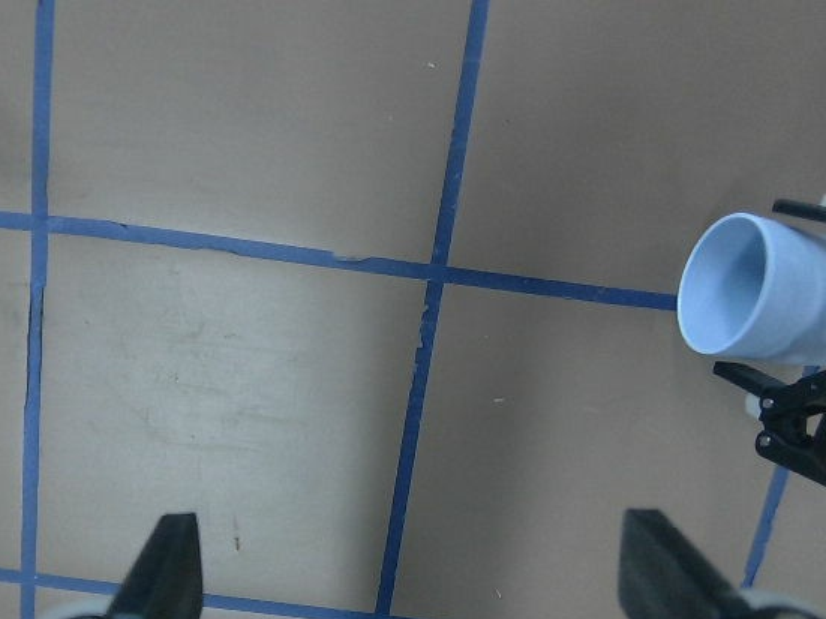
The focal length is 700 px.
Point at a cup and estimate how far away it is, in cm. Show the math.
Location: (744, 285)
Edges: (751, 215), (751, 358)
Apparent size = 358 - 215 = 143 px
Physical size ~ 7.5 cm
Distance from the camera = focal length * physical size / apparent size = 700 * 7.5 / 143 = 36.7 cm
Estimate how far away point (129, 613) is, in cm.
10.9
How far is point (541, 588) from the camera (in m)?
0.47
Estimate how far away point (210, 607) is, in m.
0.47
